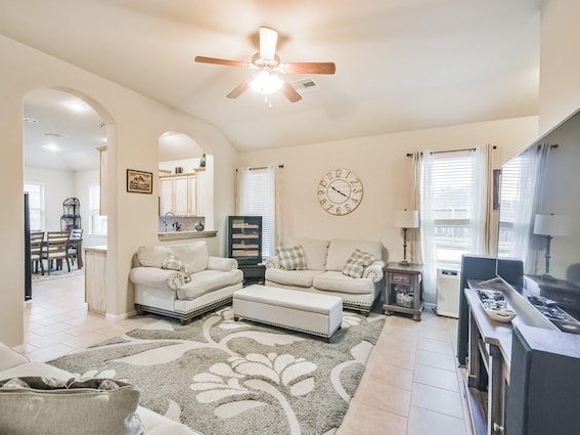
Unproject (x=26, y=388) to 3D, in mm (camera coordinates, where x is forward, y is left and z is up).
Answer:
(766, 730, -472)

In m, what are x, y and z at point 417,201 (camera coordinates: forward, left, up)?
(4.14, -1.80, 0.23)

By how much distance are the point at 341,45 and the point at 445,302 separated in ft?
10.8

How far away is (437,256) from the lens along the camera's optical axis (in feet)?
13.5

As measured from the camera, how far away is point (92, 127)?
5.36 metres

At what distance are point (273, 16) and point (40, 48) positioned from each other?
2.23 meters

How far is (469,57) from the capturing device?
287 cm

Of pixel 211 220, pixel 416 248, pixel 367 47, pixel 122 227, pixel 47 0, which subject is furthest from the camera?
pixel 211 220

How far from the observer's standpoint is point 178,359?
8.25ft

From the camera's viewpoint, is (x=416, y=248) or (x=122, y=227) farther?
(x=416, y=248)

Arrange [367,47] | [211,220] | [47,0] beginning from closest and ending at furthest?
1. [47,0]
2. [367,47]
3. [211,220]

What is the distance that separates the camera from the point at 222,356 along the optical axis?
2587mm

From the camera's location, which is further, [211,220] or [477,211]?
[211,220]

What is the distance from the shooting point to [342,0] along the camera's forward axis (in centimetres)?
216

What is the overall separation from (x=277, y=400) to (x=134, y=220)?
2.80m

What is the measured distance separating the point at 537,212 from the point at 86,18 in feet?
11.5

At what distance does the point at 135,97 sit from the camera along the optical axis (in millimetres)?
3569

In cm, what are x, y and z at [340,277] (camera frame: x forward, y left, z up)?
(396, -68, -83)

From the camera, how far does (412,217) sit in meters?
3.92

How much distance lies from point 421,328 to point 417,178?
6.59 ft

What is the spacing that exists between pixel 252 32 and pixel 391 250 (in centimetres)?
346

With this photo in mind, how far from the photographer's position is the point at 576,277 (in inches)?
47.0

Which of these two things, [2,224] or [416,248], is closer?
[2,224]
